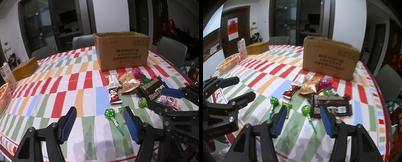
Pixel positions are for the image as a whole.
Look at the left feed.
The 3D distance between the white packet seen at [113, 81] and the surface at [101, 30] comes to 1.331 m.
The depth of the striped tablecloth seen at [59, 88] is 0.315 m.
The real-world distance between the green lollipop seen at [110, 113] and the striped tablecloth seen at [59, 88] is approximately 0.229 m.
In this photo, of the white packet seen at [113, 81] and the surface at [92, 24], the more distant one is the surface at [92, 24].
From the lens, the green lollipop seen at [110, 113] is about 0.188 m away.
